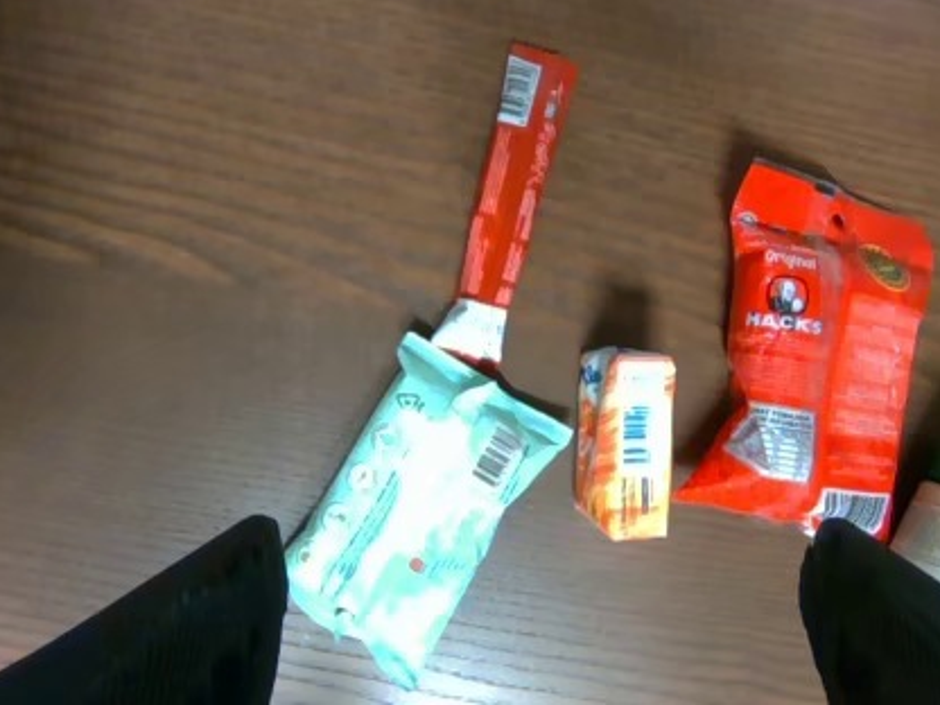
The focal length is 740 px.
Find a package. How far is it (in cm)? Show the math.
Pixel: (832, 254)
Opposite edges: (779, 521), (845, 196)
Size in pixels = sqrt((845 - 779)^2 + (521 - 196)^2) = 332 px
True size ≈ 15.4 cm
Distance = focal length * true size / size in pixels = 740 * 15.4 / 332 = 34.3 cm
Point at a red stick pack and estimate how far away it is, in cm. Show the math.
Pixel: (541, 75)
Opposite edges: (463, 359), (546, 51)
Size in pixels = sqrt((546 - 463)^2 + (359 - 51)^2) = 319 px
True size ≈ 14.9 cm
Distance = focal length * true size / size in pixels = 740 * 14.9 / 319 = 34.6 cm
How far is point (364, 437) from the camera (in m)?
0.31
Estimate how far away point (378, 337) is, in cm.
33.5
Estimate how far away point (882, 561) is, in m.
0.08
